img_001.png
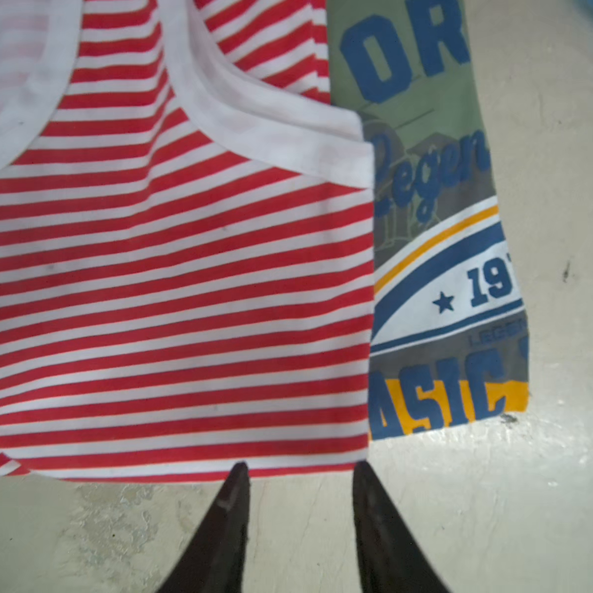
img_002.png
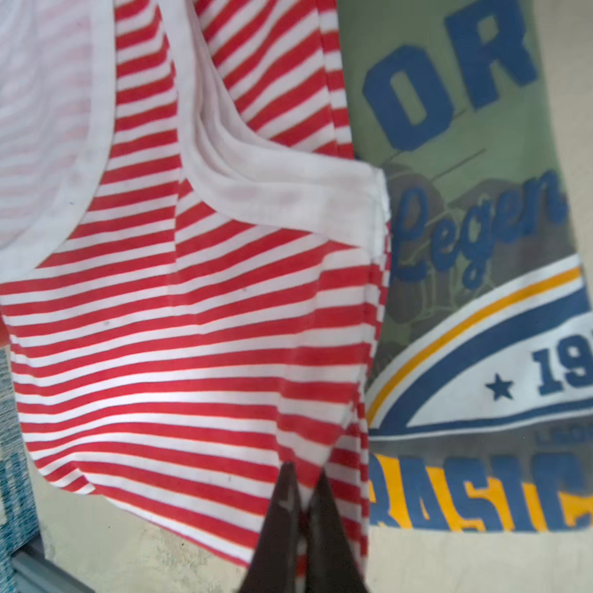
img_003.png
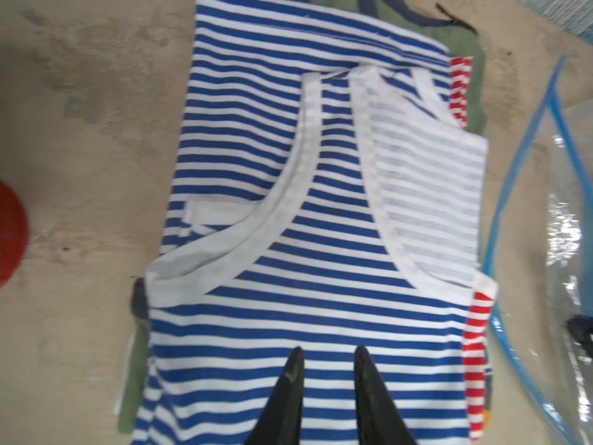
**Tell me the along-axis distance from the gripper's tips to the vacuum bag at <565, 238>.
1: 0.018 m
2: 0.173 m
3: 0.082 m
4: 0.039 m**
2

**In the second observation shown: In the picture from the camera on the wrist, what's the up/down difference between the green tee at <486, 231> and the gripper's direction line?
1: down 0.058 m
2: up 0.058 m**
2

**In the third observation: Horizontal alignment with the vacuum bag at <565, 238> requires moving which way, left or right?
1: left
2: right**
2

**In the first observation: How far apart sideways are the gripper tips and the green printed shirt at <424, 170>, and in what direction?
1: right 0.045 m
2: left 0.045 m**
1

